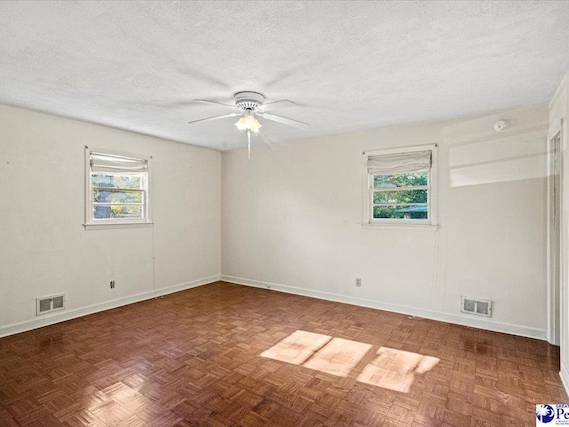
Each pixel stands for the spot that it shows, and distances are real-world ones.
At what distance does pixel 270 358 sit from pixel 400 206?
8.47ft

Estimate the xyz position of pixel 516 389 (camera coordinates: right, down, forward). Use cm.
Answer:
(174, 132, 242)

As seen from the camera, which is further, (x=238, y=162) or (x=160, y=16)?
(x=238, y=162)

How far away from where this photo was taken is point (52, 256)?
381 cm

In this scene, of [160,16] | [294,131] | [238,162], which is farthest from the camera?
[238,162]

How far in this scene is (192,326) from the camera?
3.72 m

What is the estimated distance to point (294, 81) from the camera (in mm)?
2733

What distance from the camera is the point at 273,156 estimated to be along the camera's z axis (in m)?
5.43

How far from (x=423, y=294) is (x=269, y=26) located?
11.6 feet

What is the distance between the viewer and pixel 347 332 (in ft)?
11.7

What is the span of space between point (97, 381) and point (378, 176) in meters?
3.85

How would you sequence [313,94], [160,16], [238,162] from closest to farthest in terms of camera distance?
[160,16] → [313,94] → [238,162]

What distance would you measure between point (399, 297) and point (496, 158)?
6.62ft

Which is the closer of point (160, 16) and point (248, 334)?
point (160, 16)

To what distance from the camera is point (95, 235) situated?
4235mm

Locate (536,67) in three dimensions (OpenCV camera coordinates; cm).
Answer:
(193, -112, 248)

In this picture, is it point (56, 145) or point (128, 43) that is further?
point (56, 145)

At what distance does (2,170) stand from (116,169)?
1.25 metres

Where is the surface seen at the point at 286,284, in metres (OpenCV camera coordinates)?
(0.03, 1.16, 5.29)

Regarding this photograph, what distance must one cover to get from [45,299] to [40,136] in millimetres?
1886

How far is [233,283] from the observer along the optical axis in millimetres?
5851

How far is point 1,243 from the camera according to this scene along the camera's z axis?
11.2 ft

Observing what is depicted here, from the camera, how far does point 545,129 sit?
338 centimetres
